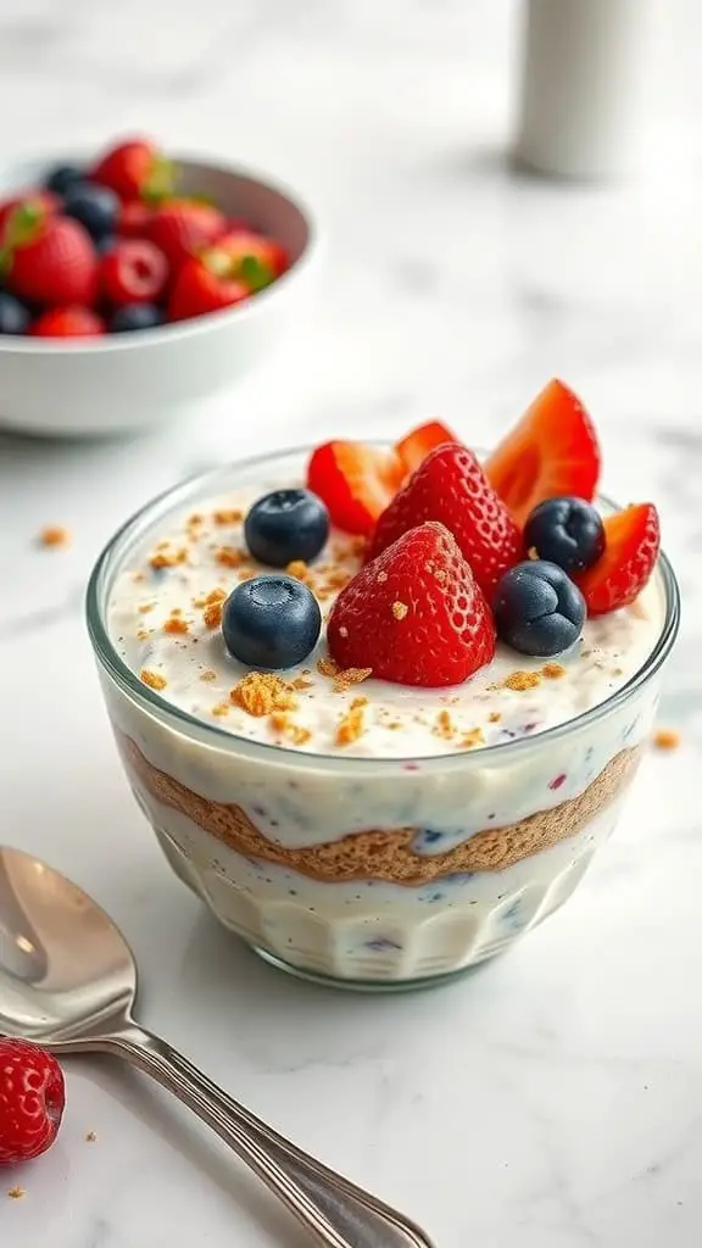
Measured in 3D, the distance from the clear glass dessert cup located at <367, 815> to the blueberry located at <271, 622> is 1.5 inches.
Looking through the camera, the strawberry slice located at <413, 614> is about 16.3 inches away.
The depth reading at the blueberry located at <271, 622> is 16.3 inches.
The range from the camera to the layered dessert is 16.5 inches.
